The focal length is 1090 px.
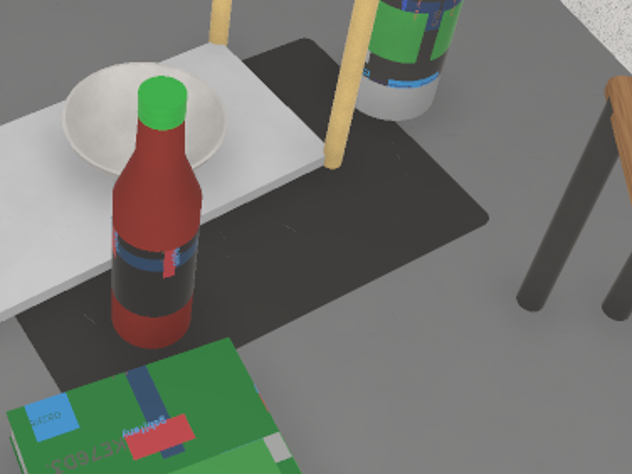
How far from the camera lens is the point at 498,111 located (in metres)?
1.027

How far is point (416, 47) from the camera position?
3.062 ft

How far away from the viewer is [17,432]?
2.321 feet

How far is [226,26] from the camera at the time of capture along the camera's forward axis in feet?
3.285

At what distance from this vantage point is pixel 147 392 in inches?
29.20

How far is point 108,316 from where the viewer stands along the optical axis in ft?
2.680
